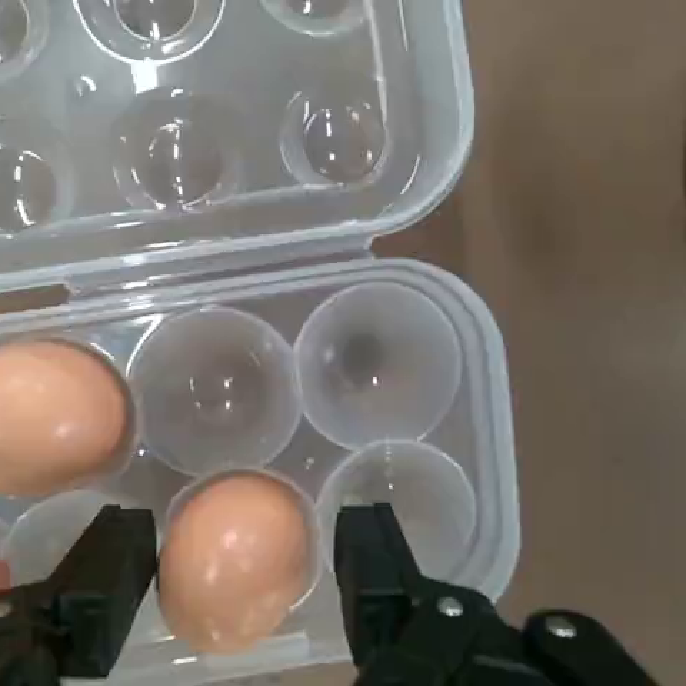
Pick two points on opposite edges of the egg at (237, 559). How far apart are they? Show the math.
Actual size ≈ 4.7 cm
Opposite edges: (237, 469), (237, 649)
Size in the image = 649 - 469 = 180 px
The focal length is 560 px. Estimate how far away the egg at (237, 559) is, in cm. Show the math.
Distance from the camera = focal length × actual size / size in the image = 560 × 4.7 / 180 = 14.6 cm
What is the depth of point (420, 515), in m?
0.17
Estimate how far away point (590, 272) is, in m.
0.18
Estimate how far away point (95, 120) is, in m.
0.16
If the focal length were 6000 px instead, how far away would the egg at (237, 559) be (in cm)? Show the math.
Distance from the camera = focal length × actual size / size in the image = 6000 × 4.7 / 180 = 156.7 cm
